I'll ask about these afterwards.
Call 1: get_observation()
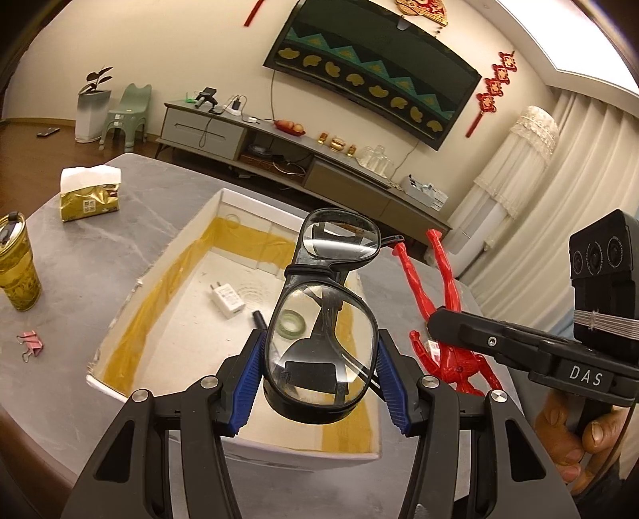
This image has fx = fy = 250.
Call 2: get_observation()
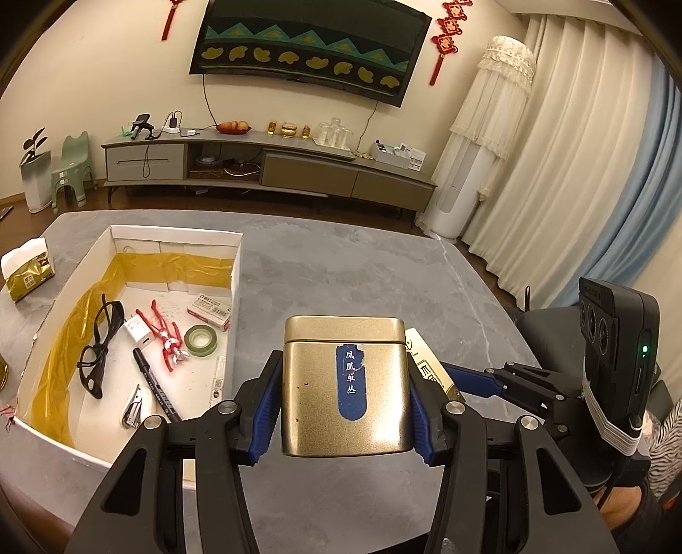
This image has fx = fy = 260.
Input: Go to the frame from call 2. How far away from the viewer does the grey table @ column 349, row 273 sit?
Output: Around 0.539 meters
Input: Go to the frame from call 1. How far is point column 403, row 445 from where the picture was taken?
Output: Around 0.276 meters
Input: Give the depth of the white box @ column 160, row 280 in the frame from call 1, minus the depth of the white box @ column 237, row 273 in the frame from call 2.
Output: -0.078 meters
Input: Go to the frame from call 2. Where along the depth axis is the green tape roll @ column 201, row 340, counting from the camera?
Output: Around 0.322 meters
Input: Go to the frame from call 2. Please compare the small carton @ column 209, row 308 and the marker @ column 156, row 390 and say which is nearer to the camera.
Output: The marker
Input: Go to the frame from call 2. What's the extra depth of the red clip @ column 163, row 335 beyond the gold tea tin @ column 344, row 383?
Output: Around 0.211 meters
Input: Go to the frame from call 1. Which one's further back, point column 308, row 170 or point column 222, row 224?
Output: Point column 308, row 170
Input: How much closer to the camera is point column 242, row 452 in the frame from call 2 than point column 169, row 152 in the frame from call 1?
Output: 1.467 meters
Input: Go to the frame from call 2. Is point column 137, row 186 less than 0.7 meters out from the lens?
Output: No
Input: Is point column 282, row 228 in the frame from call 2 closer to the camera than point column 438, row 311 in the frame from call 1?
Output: No
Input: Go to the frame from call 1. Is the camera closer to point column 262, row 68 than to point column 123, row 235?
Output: No
